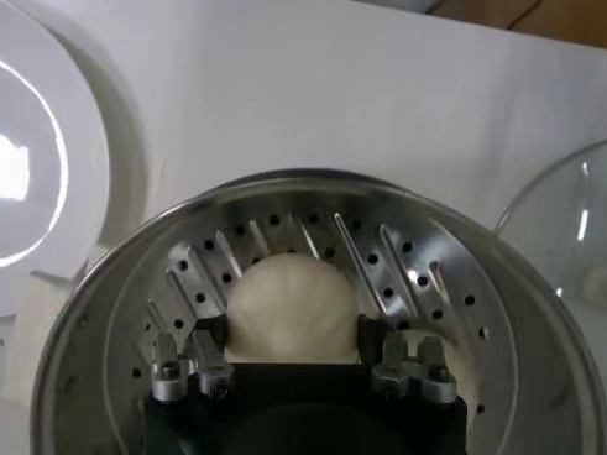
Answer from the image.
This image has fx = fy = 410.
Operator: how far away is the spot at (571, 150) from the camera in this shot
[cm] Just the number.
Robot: 40.3
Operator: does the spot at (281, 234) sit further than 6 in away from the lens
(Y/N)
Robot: Y.
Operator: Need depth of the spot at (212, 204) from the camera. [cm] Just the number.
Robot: 19.2
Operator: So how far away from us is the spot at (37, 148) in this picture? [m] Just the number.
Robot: 0.382
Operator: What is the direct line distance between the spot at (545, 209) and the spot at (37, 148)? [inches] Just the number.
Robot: 19.9
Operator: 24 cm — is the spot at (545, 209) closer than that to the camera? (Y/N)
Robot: N.
